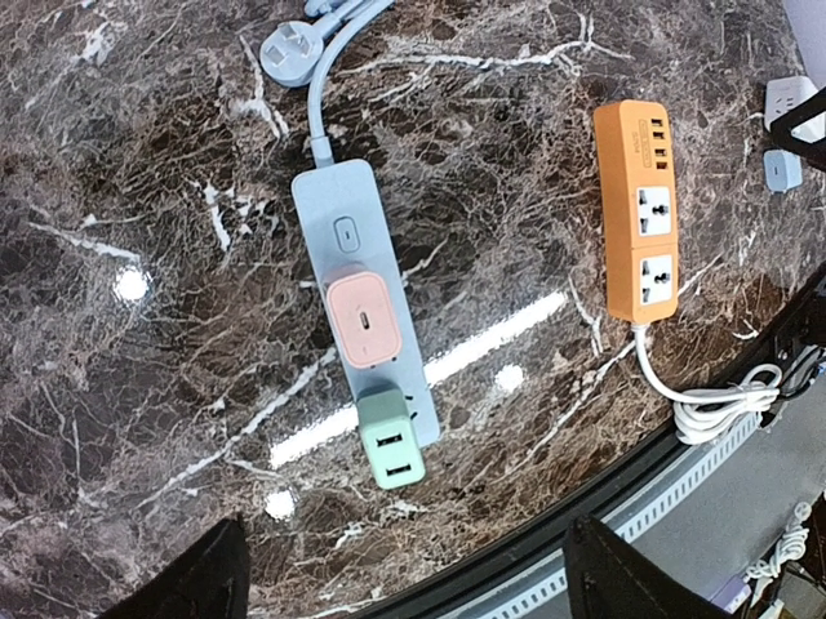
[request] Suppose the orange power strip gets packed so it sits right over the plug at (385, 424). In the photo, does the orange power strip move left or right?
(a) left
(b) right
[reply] a
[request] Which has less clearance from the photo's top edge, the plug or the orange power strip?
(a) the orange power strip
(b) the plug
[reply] a
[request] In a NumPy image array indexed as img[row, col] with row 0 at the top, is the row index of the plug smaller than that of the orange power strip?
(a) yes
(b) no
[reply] b
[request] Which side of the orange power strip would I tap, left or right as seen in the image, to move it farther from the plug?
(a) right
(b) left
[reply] b
